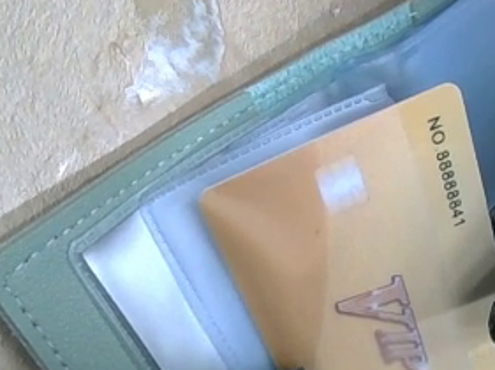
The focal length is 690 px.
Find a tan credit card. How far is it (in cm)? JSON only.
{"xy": [356, 242], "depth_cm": 13.9}
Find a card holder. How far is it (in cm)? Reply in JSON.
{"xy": [469, 30], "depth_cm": 16.0}
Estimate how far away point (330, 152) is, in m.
0.13
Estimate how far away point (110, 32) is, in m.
0.11
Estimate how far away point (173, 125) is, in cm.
12.6
